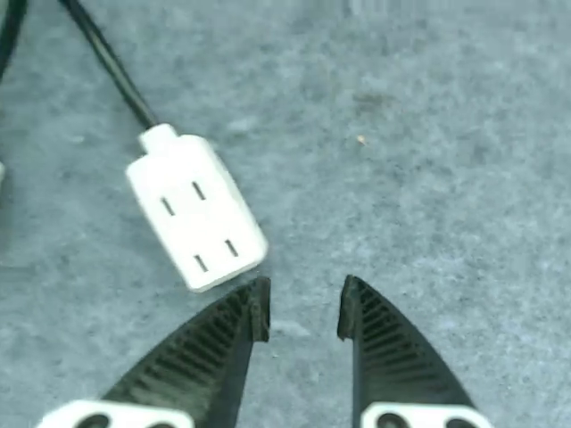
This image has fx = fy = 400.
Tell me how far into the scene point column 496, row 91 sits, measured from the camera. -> approx. 14.1 centimeters
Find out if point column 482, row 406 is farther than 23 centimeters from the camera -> no
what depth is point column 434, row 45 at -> approx. 14.0 centimeters
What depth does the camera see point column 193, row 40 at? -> approx. 14.3 centimeters
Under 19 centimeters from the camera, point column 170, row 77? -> yes
